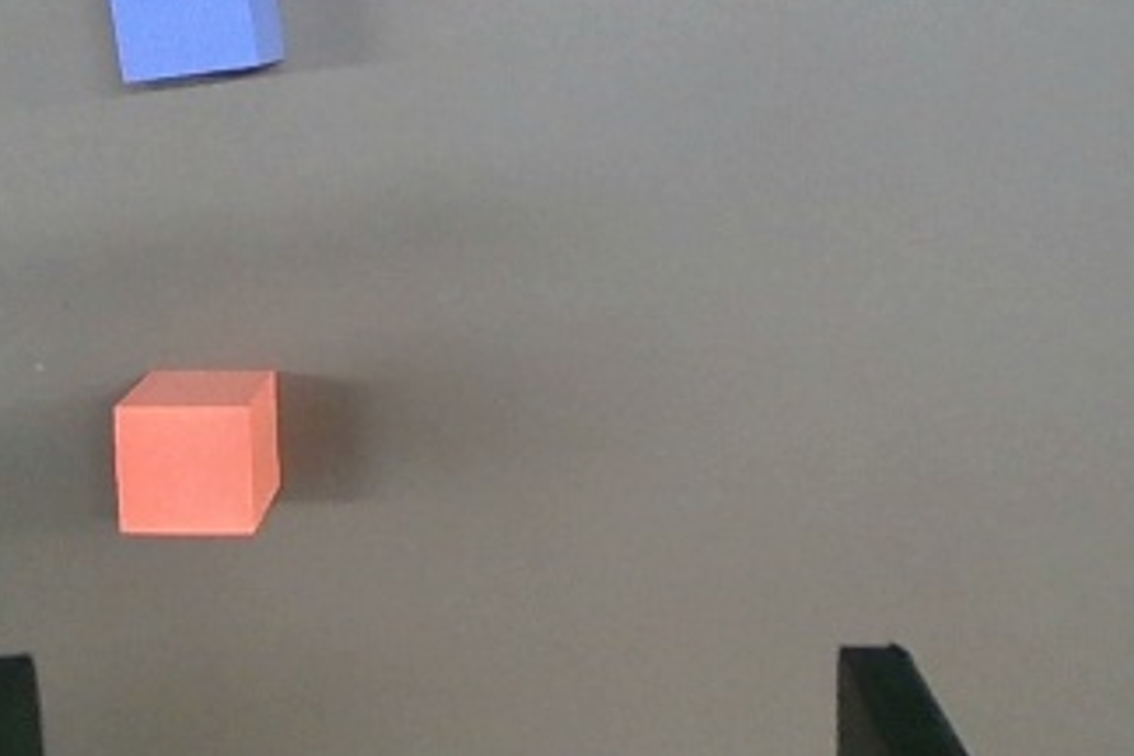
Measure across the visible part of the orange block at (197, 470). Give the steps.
True size: about 7.7 cm
Opposite edges: (197, 372), (197, 537)
Size in pixels = 537 - 372 = 165 px
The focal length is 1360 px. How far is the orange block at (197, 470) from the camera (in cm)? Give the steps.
Distance = focal length * true size / size in pixels = 1360 * 7.7 / 165 = 63.5 cm
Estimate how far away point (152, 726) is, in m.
0.70
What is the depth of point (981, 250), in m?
0.65
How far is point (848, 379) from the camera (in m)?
0.66
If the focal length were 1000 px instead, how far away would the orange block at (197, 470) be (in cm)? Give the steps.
Distance = focal length * true size / size in pixels = 1000 * 7.7 / 165 = 46.7 cm
